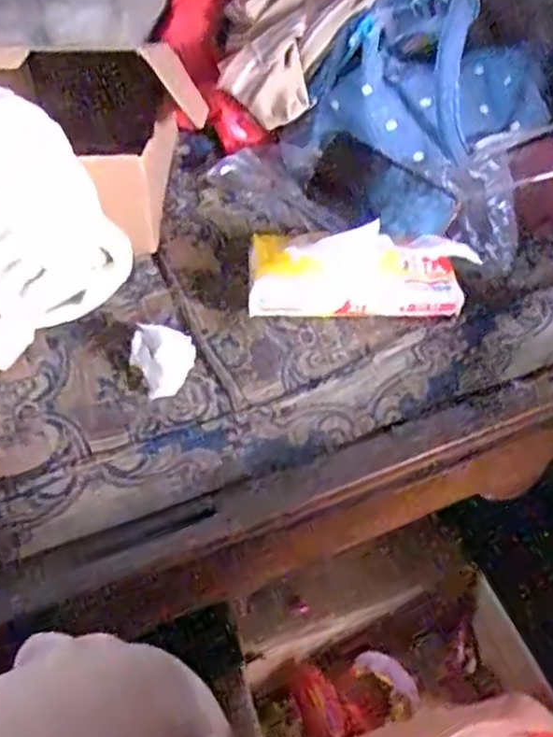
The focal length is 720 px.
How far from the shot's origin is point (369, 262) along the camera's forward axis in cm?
58.8

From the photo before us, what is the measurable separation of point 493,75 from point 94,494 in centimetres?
56.8

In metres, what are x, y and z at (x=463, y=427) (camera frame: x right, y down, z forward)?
(0.155, 0.048, 0.596)

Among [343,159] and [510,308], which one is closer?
[510,308]

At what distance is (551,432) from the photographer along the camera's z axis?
63.9 cm

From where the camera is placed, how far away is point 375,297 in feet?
1.97

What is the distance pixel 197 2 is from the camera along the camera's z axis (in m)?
0.82

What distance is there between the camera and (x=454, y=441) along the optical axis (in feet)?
1.93

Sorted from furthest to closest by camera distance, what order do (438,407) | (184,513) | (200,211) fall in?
(200,211)
(438,407)
(184,513)

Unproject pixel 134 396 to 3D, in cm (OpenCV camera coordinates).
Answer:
(-10.8, 2.1, 55.0)

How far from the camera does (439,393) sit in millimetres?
596

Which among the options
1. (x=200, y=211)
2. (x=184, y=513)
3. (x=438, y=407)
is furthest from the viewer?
(x=200, y=211)

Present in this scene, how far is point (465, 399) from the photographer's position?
60.4 centimetres

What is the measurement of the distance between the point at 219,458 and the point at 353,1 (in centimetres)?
51.0

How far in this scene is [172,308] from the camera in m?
0.63

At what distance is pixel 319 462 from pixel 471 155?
0.35 m

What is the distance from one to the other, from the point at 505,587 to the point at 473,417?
17.1cm

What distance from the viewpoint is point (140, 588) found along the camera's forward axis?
1.754ft

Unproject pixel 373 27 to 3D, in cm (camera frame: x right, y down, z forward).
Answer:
(9.9, -34.7, 71.3)

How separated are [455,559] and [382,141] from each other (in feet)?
1.35

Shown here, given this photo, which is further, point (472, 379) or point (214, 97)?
point (214, 97)

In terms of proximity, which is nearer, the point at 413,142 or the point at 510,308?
the point at 510,308

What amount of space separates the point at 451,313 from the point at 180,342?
227mm
